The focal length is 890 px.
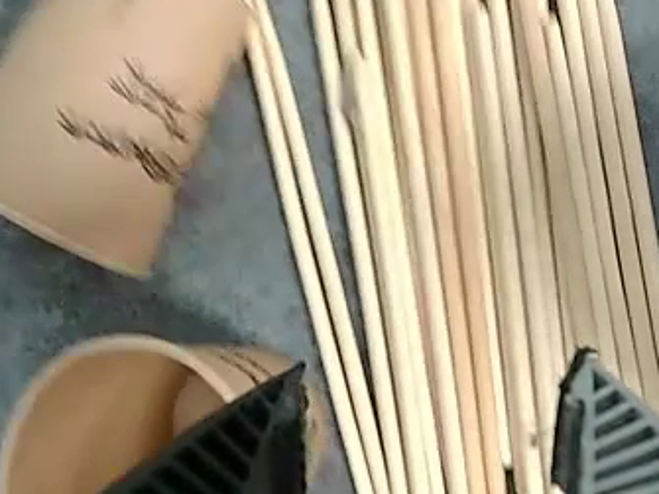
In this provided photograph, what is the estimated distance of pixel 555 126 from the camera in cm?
26.7

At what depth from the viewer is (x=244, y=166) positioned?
29.5cm

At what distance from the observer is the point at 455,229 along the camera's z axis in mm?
276

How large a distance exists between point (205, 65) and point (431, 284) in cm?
9.5

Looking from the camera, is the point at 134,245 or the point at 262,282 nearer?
the point at 134,245

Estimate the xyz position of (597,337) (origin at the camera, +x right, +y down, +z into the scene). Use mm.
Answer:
(80, 27, 265)

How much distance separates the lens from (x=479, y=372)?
0.272m

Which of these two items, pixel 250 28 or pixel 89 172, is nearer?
pixel 89 172

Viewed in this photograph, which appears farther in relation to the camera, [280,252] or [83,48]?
[280,252]

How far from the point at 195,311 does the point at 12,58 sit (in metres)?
0.099

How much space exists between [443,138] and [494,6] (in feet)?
0.139

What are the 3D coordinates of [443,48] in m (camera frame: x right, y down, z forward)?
(0.035, -0.061, 0.274)

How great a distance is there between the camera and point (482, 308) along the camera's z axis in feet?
0.896

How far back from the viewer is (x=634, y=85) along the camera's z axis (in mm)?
266

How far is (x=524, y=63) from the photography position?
271mm

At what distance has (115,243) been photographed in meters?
0.252

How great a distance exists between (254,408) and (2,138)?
0.490 feet

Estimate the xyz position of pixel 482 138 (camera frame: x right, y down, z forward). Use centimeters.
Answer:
(4.7, -3.3, 27.3)

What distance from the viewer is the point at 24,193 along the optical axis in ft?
0.785

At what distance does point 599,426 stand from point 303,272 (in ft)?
0.600
